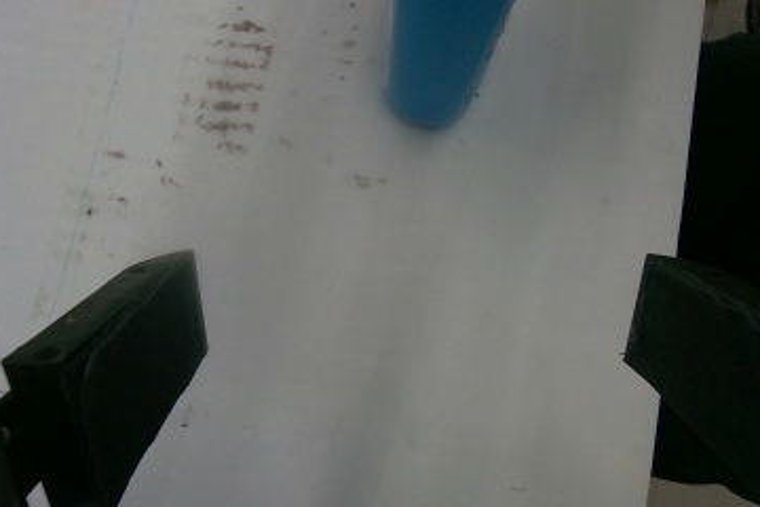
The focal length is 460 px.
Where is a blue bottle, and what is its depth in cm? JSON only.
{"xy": [446, 30], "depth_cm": 16.2}
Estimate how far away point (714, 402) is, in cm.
7.0
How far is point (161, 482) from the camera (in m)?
0.21
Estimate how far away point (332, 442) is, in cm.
21.5
